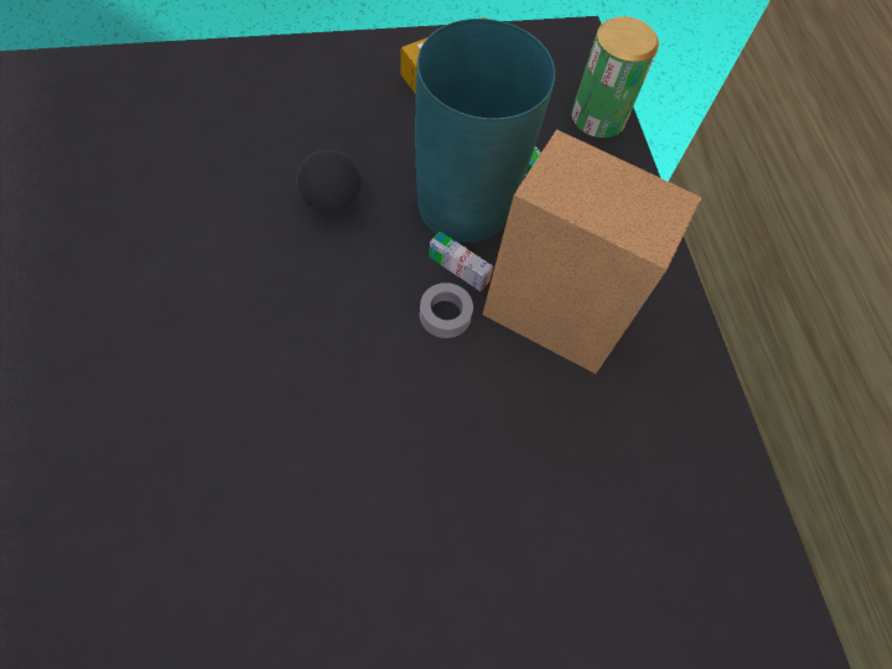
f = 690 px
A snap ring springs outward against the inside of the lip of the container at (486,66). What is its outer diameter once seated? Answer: ~11.6 cm
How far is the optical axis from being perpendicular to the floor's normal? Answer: ~63 deg
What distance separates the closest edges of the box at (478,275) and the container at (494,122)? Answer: ~1.0 cm
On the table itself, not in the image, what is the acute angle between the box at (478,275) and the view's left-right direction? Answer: ~37 deg
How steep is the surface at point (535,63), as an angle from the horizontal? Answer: ~90 deg
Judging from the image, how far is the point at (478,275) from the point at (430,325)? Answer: ~7.1 cm
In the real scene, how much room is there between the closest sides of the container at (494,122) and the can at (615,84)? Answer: ~12.1 cm
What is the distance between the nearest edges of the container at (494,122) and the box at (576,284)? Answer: ~2.9 cm
